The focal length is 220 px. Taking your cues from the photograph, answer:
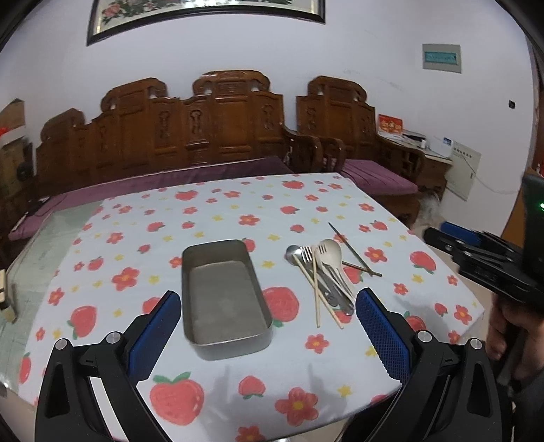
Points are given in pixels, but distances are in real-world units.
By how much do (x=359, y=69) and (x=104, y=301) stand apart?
205.0 cm

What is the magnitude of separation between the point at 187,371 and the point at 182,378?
14 millimetres

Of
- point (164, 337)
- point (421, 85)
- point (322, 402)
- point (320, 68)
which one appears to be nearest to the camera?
point (164, 337)

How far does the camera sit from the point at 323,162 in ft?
3.810

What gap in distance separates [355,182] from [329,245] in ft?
2.495

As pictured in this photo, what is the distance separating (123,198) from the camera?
0.693 meters

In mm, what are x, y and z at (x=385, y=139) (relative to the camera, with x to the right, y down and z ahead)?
(888, -647, 1450)

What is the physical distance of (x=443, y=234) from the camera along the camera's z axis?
171 millimetres

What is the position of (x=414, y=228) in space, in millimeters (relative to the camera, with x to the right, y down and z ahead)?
(1164, 49, 1492)

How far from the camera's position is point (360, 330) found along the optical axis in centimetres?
30.3

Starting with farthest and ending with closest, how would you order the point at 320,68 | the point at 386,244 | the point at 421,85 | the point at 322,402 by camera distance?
the point at 421,85 > the point at 320,68 > the point at 386,244 > the point at 322,402

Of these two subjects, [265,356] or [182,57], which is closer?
[265,356]

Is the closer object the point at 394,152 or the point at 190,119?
the point at 190,119

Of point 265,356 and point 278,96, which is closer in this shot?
point 265,356

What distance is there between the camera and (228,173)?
1.208 meters

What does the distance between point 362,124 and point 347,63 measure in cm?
54.1

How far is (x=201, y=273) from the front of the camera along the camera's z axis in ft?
1.323

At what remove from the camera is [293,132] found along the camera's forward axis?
4.009ft

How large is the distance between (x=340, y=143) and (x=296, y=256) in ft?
2.491

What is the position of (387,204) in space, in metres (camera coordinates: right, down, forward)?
(0.683, -0.102, 1.152)

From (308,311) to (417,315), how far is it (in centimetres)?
21.9

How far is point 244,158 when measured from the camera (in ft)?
4.644

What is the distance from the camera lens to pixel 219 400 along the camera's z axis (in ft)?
0.670
